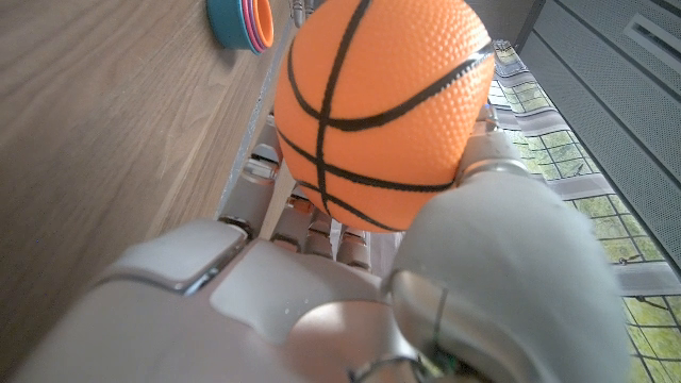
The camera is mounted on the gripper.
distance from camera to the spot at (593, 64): 54 inches
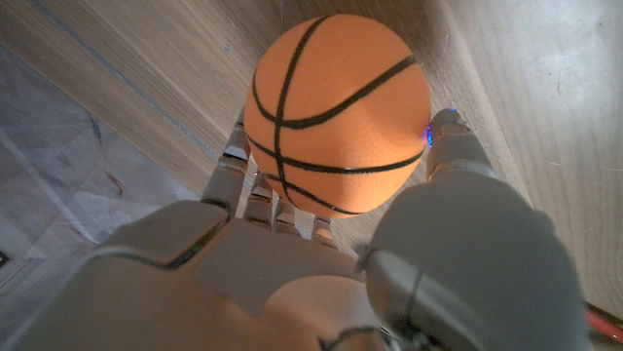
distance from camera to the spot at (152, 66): 11 inches
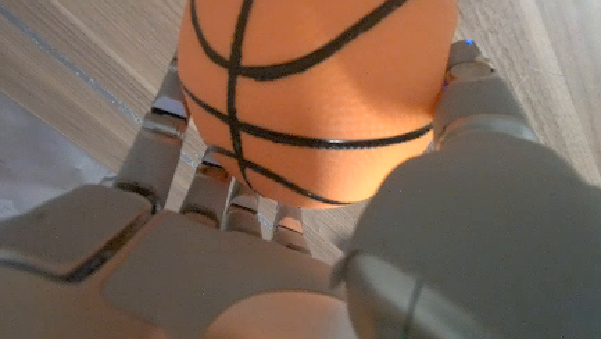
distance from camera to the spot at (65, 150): 20 inches
